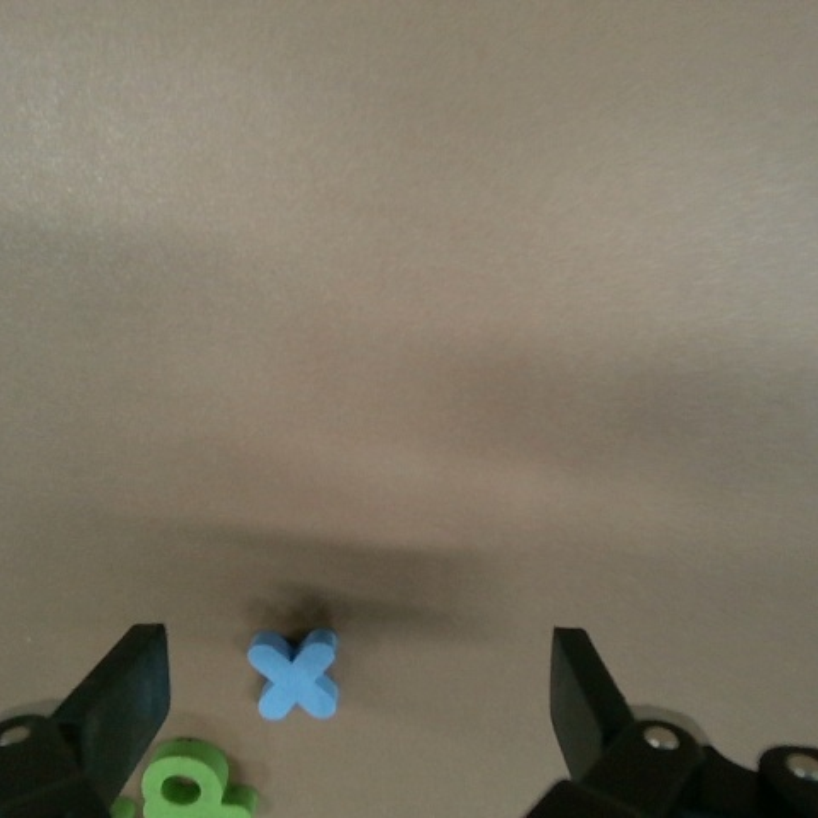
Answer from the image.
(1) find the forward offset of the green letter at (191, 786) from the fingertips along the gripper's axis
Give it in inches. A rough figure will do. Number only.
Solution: 1
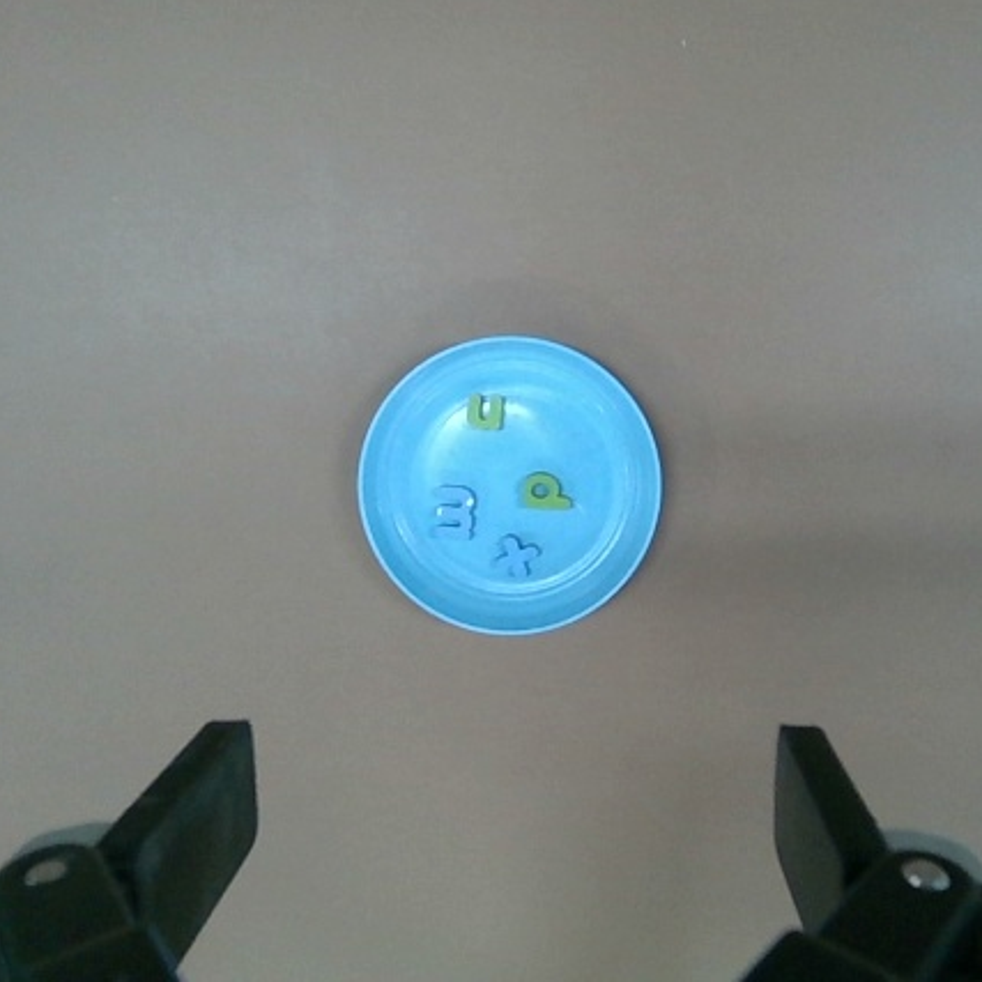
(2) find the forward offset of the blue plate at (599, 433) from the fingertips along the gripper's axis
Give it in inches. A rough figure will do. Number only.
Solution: 18
